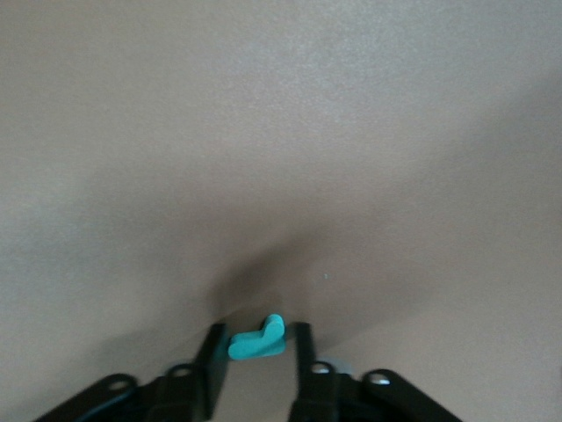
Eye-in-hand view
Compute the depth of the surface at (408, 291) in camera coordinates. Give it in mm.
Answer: 159
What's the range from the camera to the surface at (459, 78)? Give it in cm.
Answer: 14.3
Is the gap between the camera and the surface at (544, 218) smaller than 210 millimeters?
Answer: Yes.
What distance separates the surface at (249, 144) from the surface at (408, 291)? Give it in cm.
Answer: 9.9
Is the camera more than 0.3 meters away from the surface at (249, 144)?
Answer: No.
